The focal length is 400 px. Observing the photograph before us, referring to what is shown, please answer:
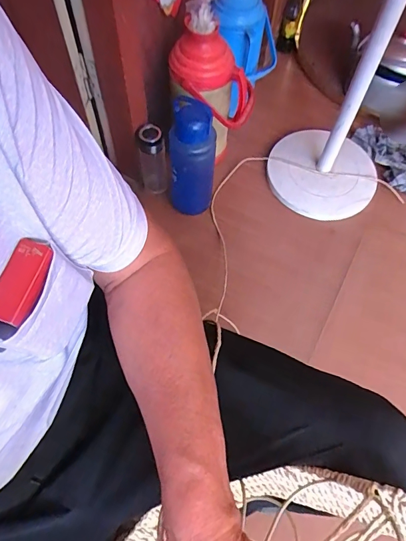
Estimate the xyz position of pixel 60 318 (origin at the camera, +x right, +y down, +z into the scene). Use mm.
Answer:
(-110, 37, 308)

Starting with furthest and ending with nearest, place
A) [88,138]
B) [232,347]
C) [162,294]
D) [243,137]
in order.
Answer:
1. [243,137]
2. [232,347]
3. [162,294]
4. [88,138]

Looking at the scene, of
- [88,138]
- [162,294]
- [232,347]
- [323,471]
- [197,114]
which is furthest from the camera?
[197,114]

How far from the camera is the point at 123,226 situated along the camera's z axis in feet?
1.05

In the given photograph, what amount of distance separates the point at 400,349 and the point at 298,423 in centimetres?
64.8

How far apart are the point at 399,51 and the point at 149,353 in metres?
1.14

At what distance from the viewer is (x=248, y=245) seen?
1.03 meters

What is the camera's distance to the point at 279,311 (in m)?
0.98

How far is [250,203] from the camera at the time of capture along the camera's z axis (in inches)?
41.88

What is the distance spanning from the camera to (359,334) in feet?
3.09

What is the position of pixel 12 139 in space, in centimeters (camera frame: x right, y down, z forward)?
(-10.9, -7.5, 22.7)

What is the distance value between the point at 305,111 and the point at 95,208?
1.02 metres

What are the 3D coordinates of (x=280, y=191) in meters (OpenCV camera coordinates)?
(0.209, -0.213, 1.070)

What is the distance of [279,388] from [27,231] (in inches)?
10.90

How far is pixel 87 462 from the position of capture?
0.40 metres

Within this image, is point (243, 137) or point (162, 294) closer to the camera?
point (162, 294)

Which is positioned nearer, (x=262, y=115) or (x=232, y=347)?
(x=232, y=347)

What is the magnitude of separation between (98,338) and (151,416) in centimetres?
13.0

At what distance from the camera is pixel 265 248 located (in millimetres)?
1025

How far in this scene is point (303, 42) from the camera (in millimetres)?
1209

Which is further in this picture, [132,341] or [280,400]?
[280,400]

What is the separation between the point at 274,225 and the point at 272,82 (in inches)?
14.98

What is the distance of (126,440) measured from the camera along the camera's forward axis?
413 millimetres
